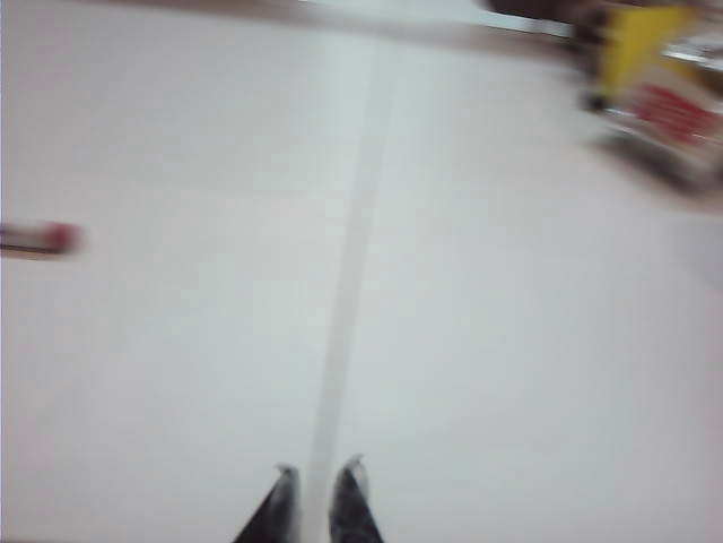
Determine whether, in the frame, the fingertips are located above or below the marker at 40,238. below
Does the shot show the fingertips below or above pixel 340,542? above
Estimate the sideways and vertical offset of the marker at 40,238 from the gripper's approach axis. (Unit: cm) 17.0 centimetres left / 4.8 centimetres down
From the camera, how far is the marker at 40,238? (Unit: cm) 27.6 centimetres
